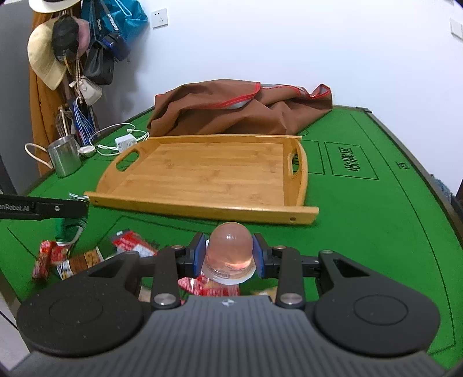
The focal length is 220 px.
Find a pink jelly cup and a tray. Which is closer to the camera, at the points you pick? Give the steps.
Pink jelly cup: pixel (230, 246), depth ≈ 13.4 cm
Tray: pixel (208, 176), depth ≈ 36.9 cm
Compare the depths: 13.4 < 36.9
Answer: pink jelly cup
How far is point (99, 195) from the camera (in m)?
0.319
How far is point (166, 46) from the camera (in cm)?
84.0
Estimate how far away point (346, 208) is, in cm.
28.5
